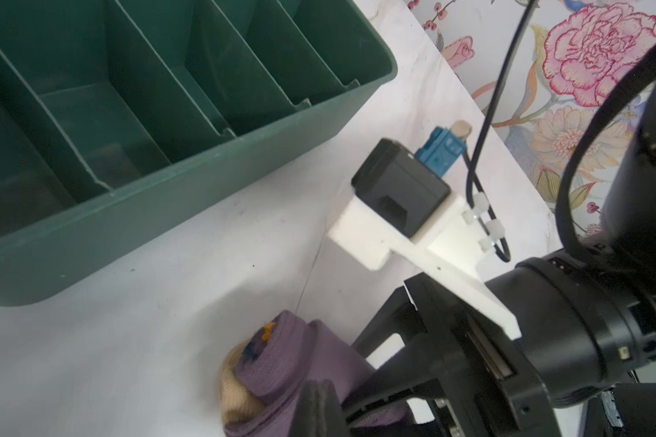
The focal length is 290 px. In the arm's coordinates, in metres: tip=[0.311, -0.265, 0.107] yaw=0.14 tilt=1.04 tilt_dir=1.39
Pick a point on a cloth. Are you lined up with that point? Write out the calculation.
Cloth: pixel (303, 354)
Spot straight below the gripper: (256, 401)
Gap right in the image ≈ 0.019 m
Gap up in the image ≈ 0.020 m
Image right, in the arm's axes = (cos(yaw), sin(yaw)) = (cos(0.14), sin(0.14)) = (0.990, 0.140)
Image up, in the arm's axes = (-sin(yaw), cos(yaw)) = (-0.140, 0.990)
Move = gap right * image right + gap up * image up = 0.019 * (0.990, 0.140) + 0.020 * (-0.140, 0.990) = (0.016, 0.022) m
New position = tip + move = (0.311, -0.265) + (0.016, 0.022) = (0.327, -0.243) m
Length of the move = sqrt(0.016^2 + 0.022^2) = 0.027 m
Lined up (within 0.02 m)? 0.027 >= 0.02, so no
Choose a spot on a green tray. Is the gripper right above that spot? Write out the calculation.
Green tray: pixel (87, 93)
Spot straight below the gripper: (256, 401)
Gap right in the image ≈ -0.122 m
Gap up in the image ≈ 0.168 m
Image right, in the arm's axes = (cos(yaw), sin(yaw)) = (cos(0.14), sin(0.14)) = (0.990, 0.140)
Image up, in the arm's axes = (-sin(yaw), cos(yaw)) = (-0.140, 0.990)
Move = gap right * image right + gap up * image up = -0.122 * (0.990, 0.140) + 0.168 * (-0.140, 0.990) = (-0.144, 0.149) m
New position = tip + move = (0.311, -0.265) + (-0.144, 0.149) = (0.167, -0.116) m
Length of the move = sqrt((-0.144)^2 + 0.149^2) = 0.207 m
Lined up (within 0.02 m)? 0.207 >= 0.02, so no
